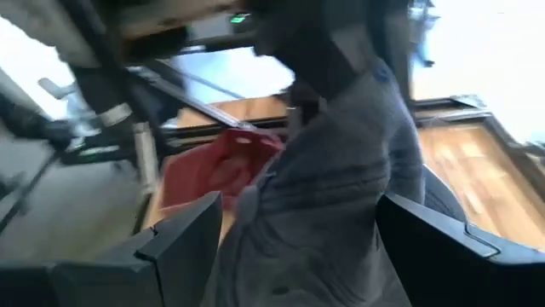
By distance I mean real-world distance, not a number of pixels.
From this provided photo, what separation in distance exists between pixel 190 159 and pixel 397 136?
536mm

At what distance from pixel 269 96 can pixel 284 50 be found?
0.651 m

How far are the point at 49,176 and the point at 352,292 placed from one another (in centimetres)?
246.5

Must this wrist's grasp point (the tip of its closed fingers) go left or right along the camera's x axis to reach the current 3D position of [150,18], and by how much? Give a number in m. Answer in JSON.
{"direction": "left", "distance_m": 0.055}

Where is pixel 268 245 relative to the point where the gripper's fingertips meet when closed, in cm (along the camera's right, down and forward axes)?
(-1.4, 1.7, -0.2)

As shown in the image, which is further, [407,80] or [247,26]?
[247,26]

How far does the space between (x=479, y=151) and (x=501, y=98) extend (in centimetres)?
17.5

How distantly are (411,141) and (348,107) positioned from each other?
0.030 metres

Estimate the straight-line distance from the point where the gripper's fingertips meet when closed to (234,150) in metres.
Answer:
0.510

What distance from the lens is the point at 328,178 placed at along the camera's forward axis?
0.341ft

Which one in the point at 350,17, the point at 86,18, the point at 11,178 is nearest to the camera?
the point at 350,17

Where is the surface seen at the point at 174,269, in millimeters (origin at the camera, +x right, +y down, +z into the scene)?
(-25, 27, 66)

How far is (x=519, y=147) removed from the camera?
524mm

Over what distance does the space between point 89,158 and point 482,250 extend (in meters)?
0.808

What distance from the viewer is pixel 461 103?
2.067ft

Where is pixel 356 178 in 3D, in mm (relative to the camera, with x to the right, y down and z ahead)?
(29, 9, 103)

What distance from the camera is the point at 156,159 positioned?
24.62 inches

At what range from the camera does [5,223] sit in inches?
66.88

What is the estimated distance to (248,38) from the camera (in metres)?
0.948

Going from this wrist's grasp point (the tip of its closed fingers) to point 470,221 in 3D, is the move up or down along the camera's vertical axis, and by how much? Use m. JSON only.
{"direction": "down", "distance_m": 0.093}

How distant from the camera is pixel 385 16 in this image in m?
0.110

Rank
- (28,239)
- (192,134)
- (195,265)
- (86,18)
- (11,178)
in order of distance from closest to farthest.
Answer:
(195,265)
(86,18)
(192,134)
(28,239)
(11,178)

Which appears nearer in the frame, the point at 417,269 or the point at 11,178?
the point at 417,269

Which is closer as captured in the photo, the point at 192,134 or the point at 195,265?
the point at 195,265

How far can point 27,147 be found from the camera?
2.202 meters

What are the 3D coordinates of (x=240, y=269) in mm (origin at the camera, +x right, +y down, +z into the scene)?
(-14, 45, 108)

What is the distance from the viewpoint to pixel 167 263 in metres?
0.062
